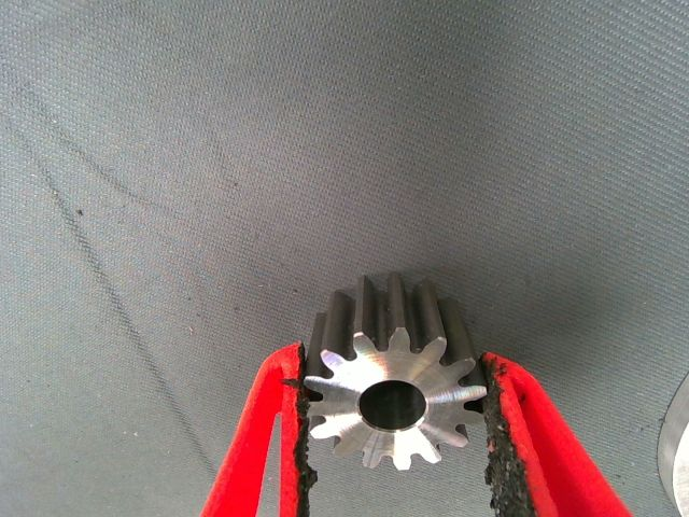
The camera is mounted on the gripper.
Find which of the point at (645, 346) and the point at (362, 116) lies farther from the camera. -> point at (645, 346)
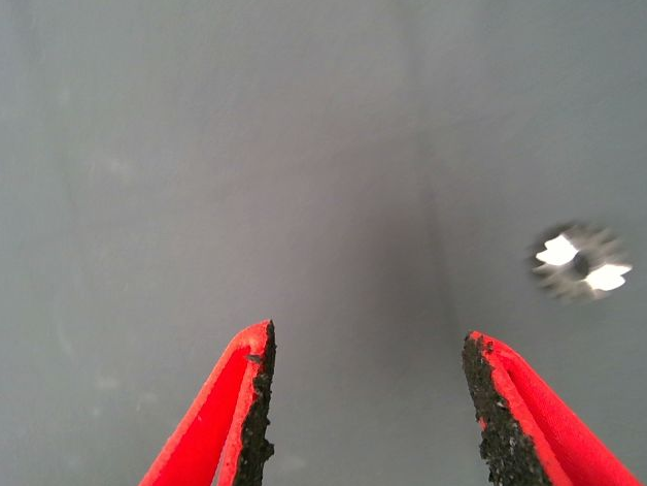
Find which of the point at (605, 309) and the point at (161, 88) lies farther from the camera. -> point at (161, 88)
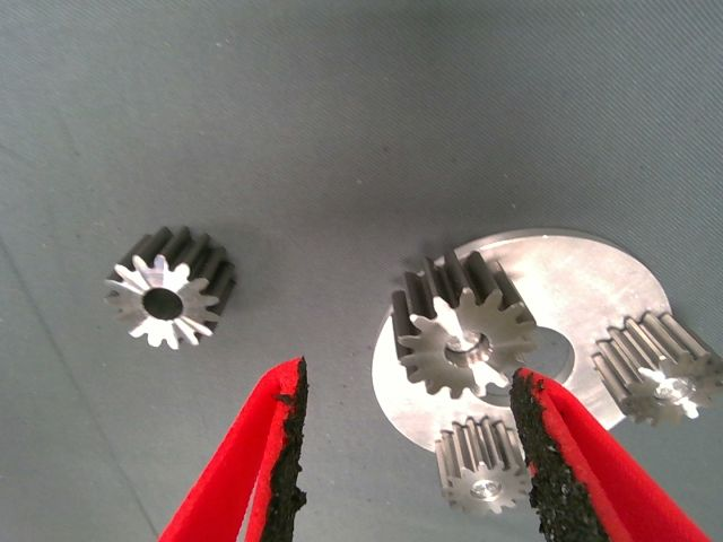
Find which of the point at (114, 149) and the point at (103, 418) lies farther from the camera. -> point at (103, 418)
